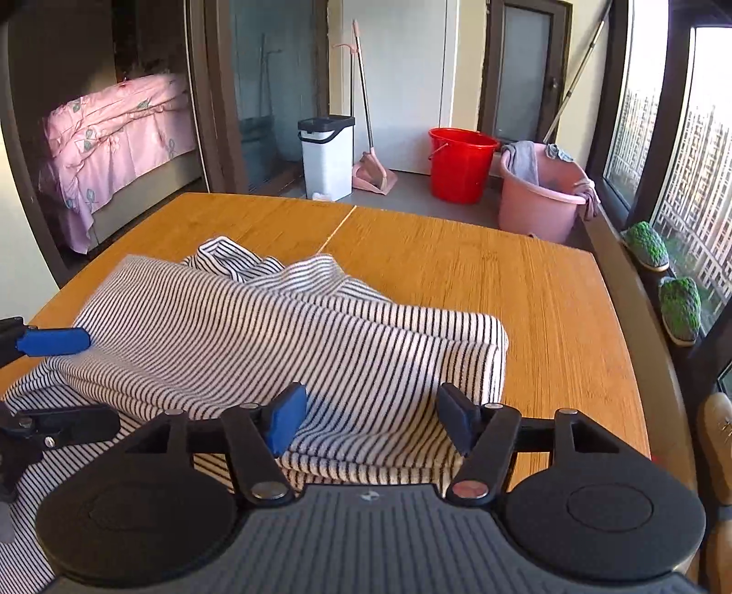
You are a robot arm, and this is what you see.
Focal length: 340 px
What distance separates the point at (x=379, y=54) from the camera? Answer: 1.416 metres
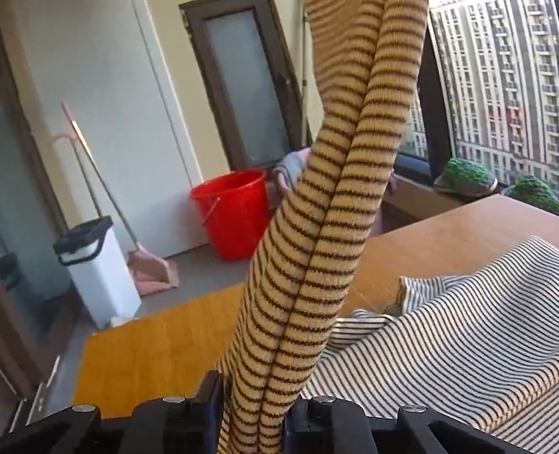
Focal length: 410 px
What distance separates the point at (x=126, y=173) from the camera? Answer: 1.815 metres
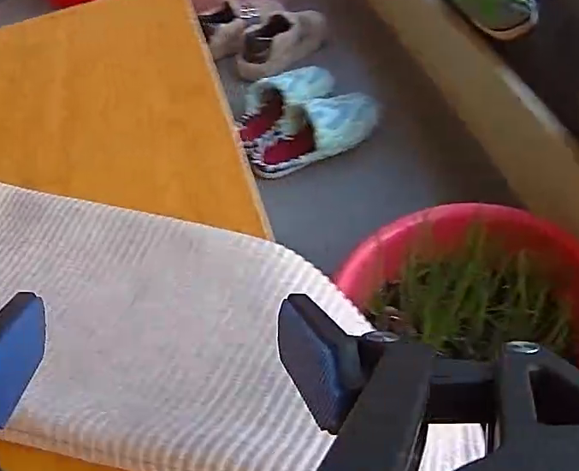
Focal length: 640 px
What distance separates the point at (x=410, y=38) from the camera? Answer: 1.165 metres
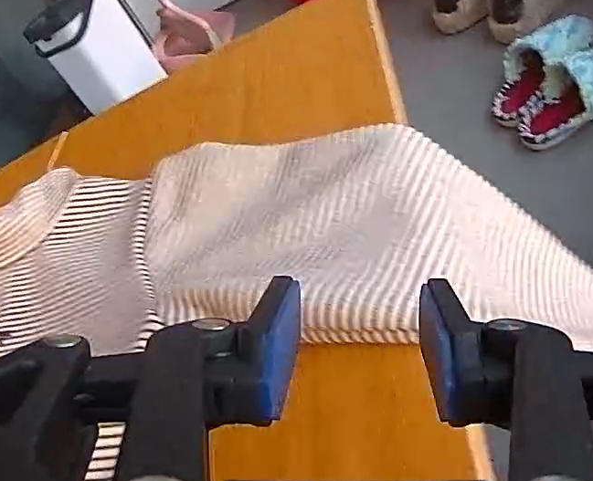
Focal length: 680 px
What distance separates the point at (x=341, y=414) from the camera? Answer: 0.215 metres
